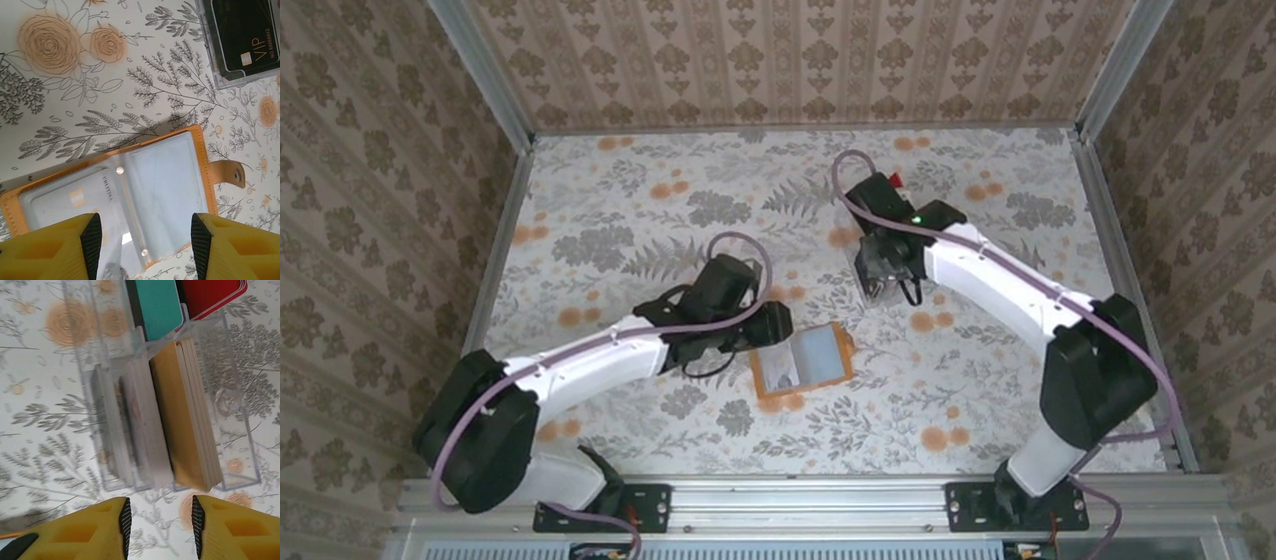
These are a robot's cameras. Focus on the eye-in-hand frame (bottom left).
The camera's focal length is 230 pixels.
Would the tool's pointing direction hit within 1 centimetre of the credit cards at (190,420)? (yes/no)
No.
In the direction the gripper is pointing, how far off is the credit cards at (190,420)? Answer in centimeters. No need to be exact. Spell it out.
Five centimetres.
